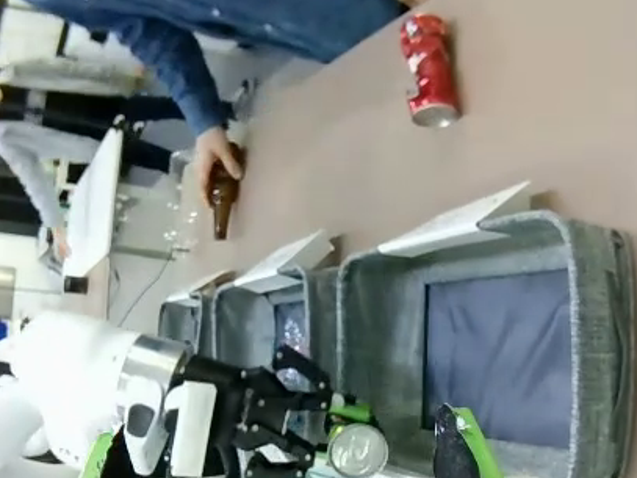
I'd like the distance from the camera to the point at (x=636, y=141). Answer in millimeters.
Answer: 436 mm
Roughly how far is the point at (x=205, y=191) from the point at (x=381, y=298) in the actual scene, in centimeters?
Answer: 56.4 cm
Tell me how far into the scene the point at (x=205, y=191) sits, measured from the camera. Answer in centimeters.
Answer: 108.3 cm
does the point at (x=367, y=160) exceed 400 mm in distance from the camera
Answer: Yes
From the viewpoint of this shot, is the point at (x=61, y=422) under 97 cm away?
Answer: Yes
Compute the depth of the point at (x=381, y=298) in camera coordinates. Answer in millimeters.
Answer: 623 mm
